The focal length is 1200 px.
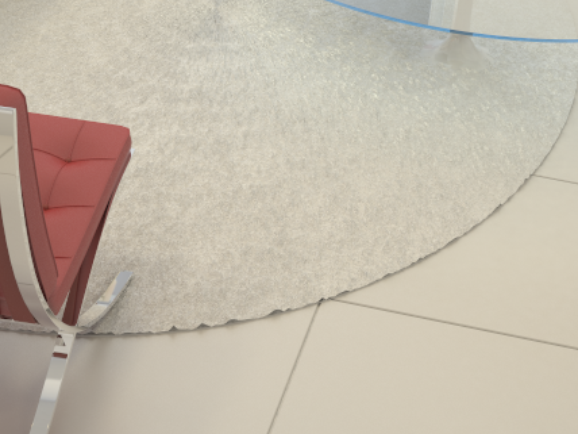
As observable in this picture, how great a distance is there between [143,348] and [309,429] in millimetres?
412

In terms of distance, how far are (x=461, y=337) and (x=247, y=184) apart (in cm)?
75

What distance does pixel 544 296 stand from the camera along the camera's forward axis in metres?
2.85

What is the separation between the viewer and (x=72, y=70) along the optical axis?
3582 millimetres

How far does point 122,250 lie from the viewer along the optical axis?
114 inches

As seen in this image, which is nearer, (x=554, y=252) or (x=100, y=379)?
(x=100, y=379)

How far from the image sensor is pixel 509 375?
8.60 ft

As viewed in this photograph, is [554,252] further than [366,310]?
Yes

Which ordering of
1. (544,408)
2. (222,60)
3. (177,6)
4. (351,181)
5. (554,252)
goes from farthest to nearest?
(177,6)
(222,60)
(351,181)
(554,252)
(544,408)

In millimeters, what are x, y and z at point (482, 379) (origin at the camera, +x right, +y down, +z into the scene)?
(417, 347, 2608)

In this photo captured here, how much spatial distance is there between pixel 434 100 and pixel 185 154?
80 cm

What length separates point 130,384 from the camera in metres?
2.55

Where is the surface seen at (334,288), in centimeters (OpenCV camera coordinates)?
(11, 16, 283)

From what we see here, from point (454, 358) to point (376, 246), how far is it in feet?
1.36

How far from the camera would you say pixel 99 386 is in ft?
8.33

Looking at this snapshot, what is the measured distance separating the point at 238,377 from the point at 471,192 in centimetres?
93

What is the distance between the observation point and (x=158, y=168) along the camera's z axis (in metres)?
3.18

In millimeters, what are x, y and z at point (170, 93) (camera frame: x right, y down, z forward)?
(-339, -355, 3501)

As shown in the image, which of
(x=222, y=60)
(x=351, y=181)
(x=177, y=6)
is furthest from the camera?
(x=177, y=6)

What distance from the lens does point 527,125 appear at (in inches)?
138

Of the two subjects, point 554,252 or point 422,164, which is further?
point 422,164

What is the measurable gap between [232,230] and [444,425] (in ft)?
2.55

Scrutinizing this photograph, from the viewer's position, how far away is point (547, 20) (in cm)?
318
